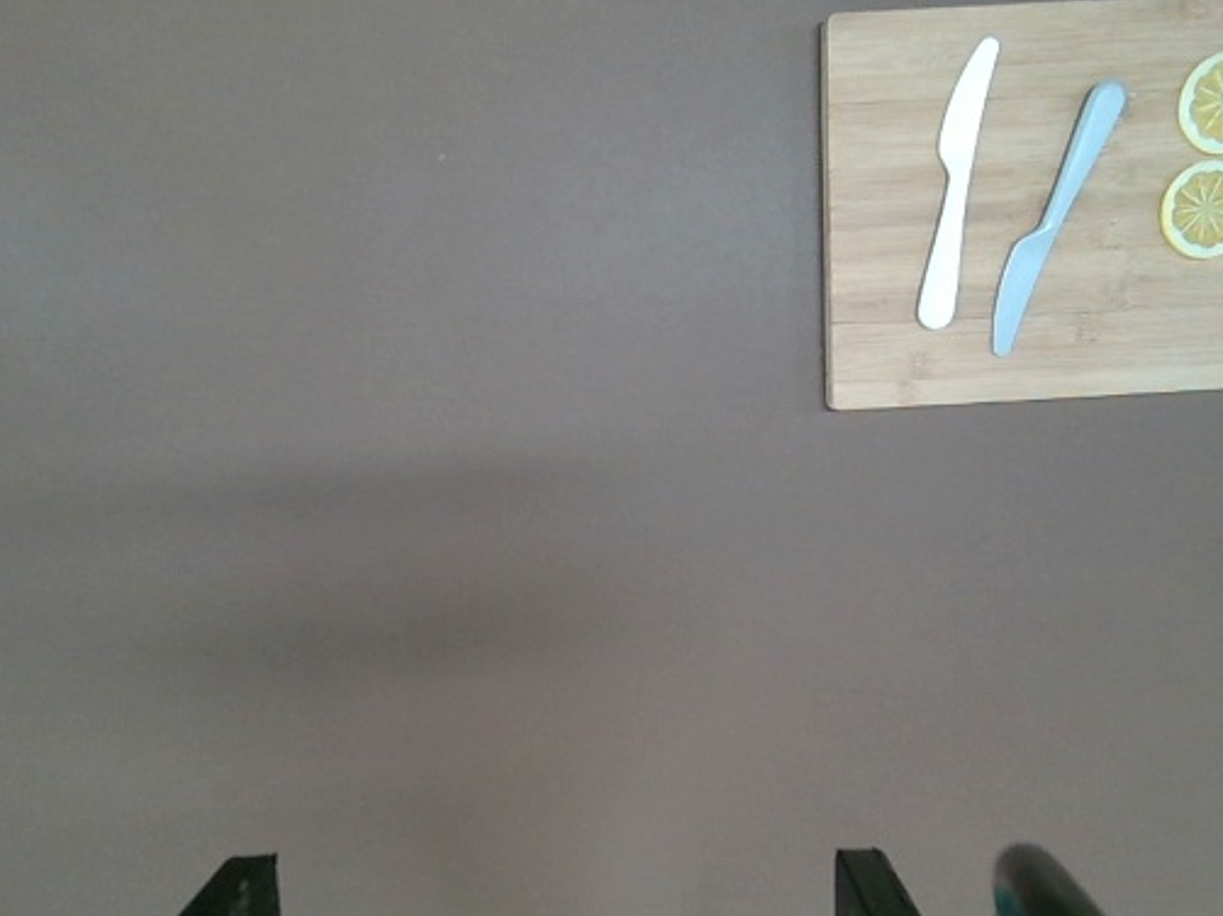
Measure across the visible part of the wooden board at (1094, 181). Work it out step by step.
Physical size ≈ 23.9 cm
Endpoints: (1085, 0), (1105, 392)
Size in the image = sqrt((1105 - 1085)^2 + (392 - 0)^2) = 393 px
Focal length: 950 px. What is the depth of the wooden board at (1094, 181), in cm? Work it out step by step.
Distance = focal length * physical size / size in the image = 950 * 23.9 / 393 = 57.8 cm
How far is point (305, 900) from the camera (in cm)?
68.0
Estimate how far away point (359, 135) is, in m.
0.575
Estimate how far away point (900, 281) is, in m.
0.594
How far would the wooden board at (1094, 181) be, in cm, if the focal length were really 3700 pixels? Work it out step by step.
Distance = focal length * physical size / size in the image = 3700 * 23.9 / 393 = 225.0 cm
